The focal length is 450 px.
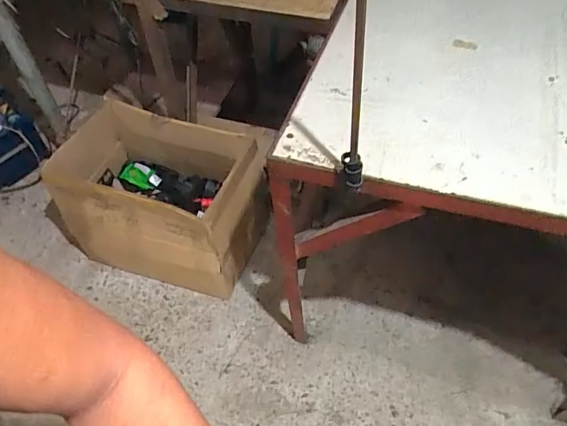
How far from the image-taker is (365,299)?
1.422m

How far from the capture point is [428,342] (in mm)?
1279

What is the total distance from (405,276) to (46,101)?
56.10 inches

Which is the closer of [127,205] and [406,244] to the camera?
[127,205]

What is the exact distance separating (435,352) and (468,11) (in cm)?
88.0

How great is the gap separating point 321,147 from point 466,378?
84.9 cm

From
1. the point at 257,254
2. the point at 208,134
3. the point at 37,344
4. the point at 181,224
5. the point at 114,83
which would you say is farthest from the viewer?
the point at 114,83

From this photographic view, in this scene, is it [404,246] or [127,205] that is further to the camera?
[404,246]

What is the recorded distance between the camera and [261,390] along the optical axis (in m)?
1.243

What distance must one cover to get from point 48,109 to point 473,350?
169.1cm

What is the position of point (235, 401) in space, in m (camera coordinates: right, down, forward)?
(-0.132, 0.516, 1.226)

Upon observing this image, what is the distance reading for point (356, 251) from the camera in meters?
1.429

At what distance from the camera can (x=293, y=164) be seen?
2.435 feet

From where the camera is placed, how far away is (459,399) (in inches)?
46.98

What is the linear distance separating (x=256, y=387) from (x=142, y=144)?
84.6 cm

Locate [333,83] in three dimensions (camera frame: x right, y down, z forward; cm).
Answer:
(9.2, -23.8, 82.6)

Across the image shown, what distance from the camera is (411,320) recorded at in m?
1.313

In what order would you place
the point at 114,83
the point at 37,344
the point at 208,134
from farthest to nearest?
the point at 114,83 → the point at 208,134 → the point at 37,344

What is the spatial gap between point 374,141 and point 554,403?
926 millimetres

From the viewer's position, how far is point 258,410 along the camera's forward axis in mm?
1210

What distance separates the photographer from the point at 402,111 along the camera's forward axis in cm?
77.3

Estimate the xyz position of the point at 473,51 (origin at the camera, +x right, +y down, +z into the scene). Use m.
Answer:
(0.367, -0.311, 0.865)

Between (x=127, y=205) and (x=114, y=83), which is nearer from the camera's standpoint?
(x=127, y=205)
